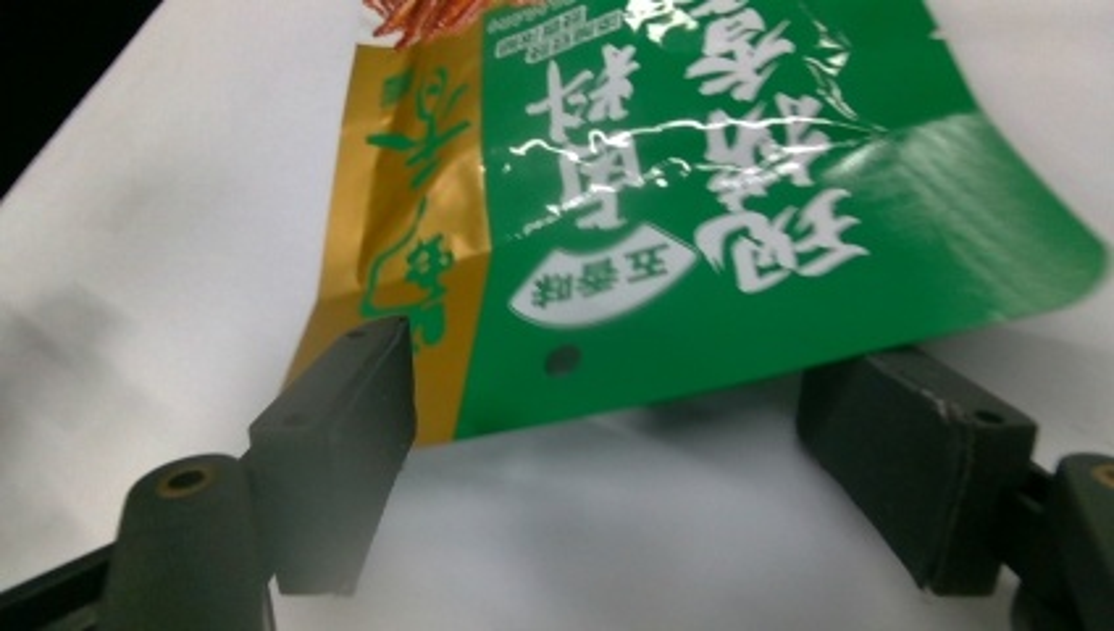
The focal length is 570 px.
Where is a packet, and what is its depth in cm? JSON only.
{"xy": [681, 198], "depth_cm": 12.8}
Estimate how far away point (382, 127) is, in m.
0.18
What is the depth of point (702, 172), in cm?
12.7
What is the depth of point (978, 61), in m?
0.12
